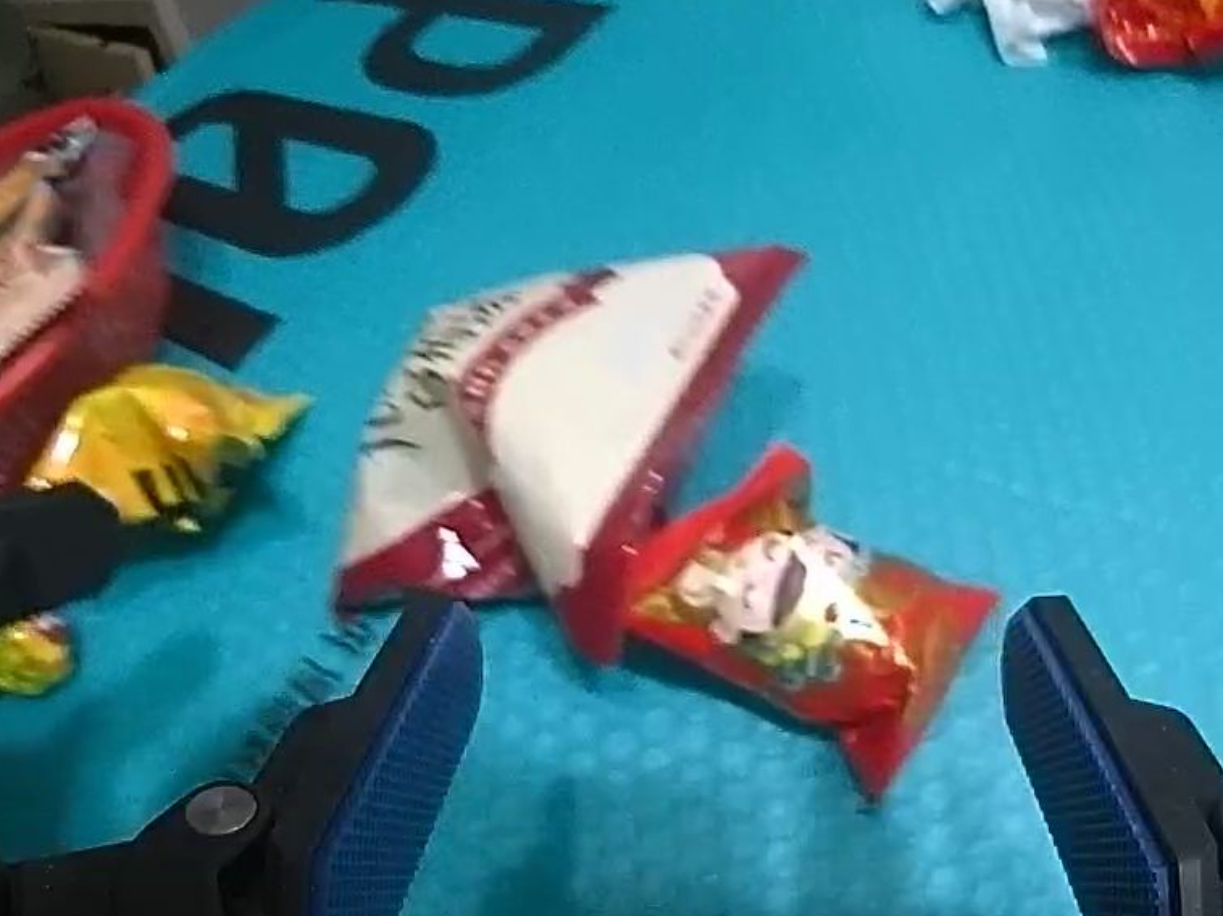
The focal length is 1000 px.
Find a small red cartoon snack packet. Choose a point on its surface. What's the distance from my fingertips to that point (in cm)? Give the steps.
Where the fingertips would meet: at (752, 623), depth ≈ 12.9 cm
Small red cartoon snack packet: at (822, 626), depth ≈ 16.8 cm
Ahead = object depth - fingertip depth = 16.8 - 12.9 = 3.9 cm
Right of the fingertips ≈ 1.2 cm
Down from the fingertips ≈ 1.2 cm
Distance = √(ahead² + right² + down²) = √(3.9² + 1.2² + 1.2²) = 4.3 cm
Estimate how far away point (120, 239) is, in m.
0.23
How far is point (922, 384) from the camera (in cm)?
24.2
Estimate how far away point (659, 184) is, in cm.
31.1
